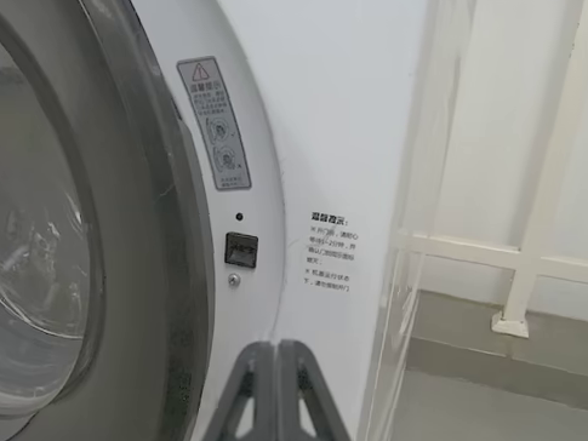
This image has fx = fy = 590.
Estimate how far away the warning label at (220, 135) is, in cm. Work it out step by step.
Physical size ≈ 8.3 cm
Edge pixels: (196, 58), (237, 189)
Apparent size = √((237 - 196)² + (189 - 58)²) = 137 px
Distance = focal length · physical size / apparent size = 590 · 8.3 / 137 = 35.7 cm
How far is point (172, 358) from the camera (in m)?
0.329
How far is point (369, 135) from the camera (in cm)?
32.1
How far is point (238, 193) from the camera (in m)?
0.378
